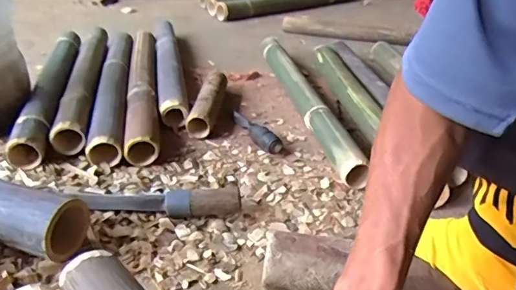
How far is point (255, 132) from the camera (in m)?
0.864
